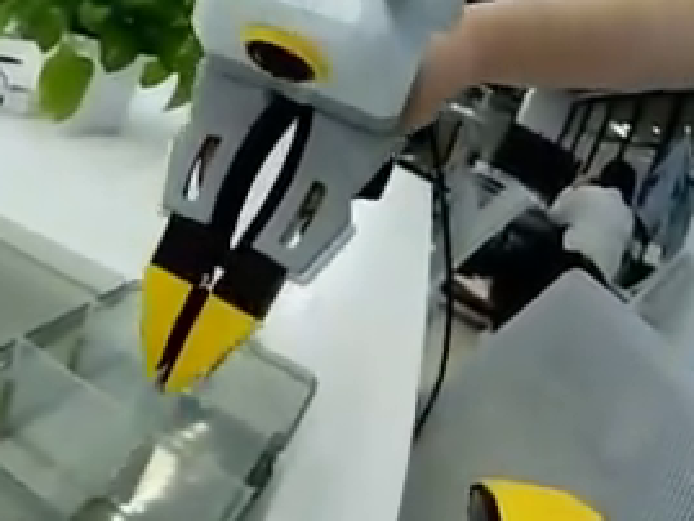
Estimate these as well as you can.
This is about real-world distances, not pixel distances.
How far would I have to move to get from the spot at [207, 279] to the spot at [393, 127] in a straight line? Use a full sentence.
The distance from the spot at [207, 279] to the spot at [393, 127] is 0.094 metres.
How far would I have to move to get from the spot at [32, 109] to the spot at [375, 143] in a straight line? Use a full sentence.
The distance from the spot at [32, 109] to the spot at [375, 143] is 0.674 metres.
How far would I have to move to get from the spot at [233, 336] to the spot at [297, 122] in a straight line? Use a full sentence.
The distance from the spot at [233, 336] to the spot at [297, 122] is 0.088 metres.
Could you estimate how far the spot at [233, 336] is from the camera? Use a full sentence.
By my estimate, the spot at [233, 336] is 0.206 metres from the camera.
